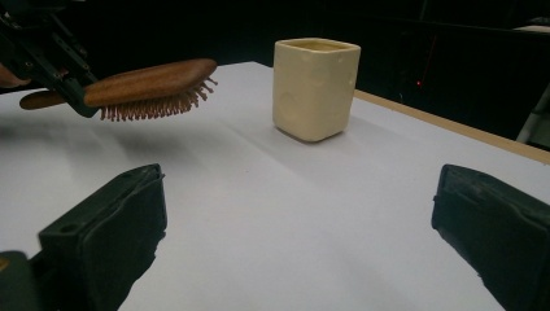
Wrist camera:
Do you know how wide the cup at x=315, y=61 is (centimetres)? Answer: Around 9.8 centimeters, I'd say.
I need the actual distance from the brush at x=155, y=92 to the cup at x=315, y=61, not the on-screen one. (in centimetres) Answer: That's roughly 16.5 centimeters.
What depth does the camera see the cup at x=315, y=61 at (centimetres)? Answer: Somewhere near 29.5 centimeters.
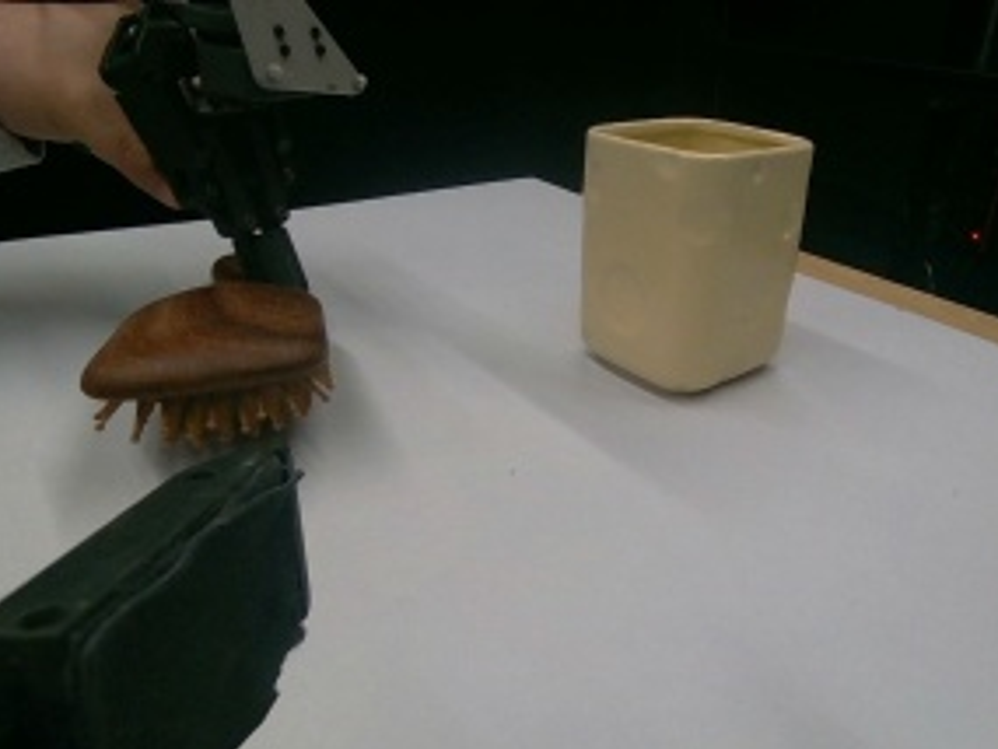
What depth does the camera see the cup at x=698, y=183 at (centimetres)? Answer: Somewhere near 30.3 centimeters.
